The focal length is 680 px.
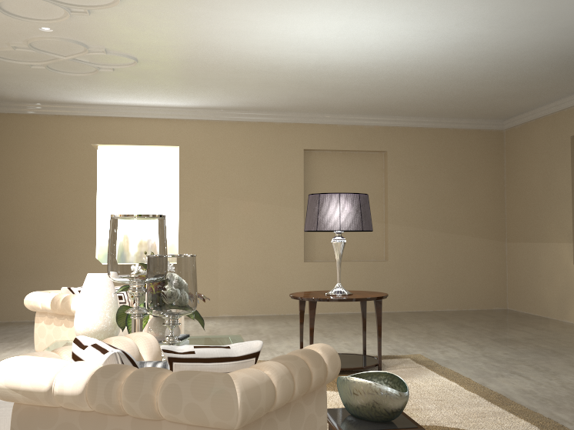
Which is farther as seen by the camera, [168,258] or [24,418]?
[168,258]

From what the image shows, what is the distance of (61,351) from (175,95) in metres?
5.22

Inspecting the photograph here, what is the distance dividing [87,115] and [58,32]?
2.78 m

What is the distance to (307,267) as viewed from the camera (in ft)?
26.3

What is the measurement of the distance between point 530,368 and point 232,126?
4.57m

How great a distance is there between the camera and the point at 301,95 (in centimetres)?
707

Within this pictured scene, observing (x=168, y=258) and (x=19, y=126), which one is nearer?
(x=168, y=258)

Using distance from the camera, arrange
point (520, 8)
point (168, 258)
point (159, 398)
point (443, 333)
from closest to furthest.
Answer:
point (159, 398)
point (168, 258)
point (520, 8)
point (443, 333)

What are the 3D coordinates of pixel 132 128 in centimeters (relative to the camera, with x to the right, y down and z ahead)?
(-174, -98, 778)

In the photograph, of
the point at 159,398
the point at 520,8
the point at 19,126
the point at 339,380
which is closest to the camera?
the point at 159,398

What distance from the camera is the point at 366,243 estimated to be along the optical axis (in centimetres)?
828

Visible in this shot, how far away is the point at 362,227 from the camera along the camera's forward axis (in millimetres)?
4491

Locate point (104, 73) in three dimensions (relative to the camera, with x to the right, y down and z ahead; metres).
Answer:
(-1.64, -1.27, 6.19)

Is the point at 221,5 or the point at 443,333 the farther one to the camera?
the point at 443,333

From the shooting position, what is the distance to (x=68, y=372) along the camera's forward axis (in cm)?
189

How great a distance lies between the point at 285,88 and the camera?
674 centimetres

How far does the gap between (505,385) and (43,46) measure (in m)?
4.15

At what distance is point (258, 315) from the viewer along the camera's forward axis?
788 cm

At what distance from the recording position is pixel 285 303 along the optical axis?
796 cm

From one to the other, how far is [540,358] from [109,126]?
5180 millimetres

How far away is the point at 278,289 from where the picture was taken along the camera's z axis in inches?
313

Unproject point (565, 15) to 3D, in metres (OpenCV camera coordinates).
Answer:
(1.85, -1.33, 4.42)

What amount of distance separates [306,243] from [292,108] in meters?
1.63
